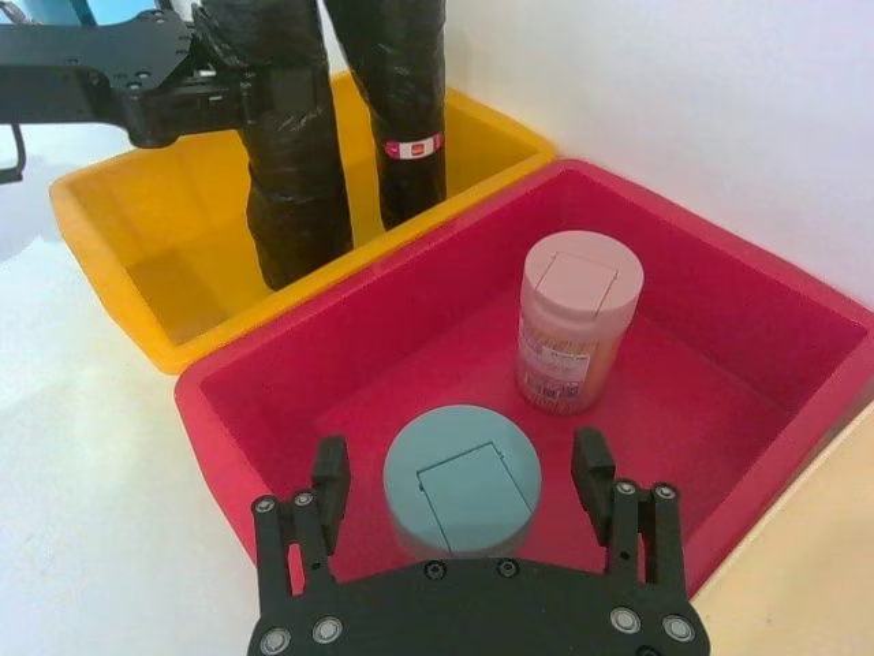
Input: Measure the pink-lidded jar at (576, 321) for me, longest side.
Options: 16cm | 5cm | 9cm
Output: 9cm
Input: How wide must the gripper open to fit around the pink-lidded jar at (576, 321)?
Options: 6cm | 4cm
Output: 4cm
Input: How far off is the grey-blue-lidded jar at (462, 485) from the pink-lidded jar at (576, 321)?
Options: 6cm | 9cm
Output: 9cm
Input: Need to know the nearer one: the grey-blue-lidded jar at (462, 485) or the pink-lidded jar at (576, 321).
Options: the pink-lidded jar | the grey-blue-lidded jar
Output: the grey-blue-lidded jar
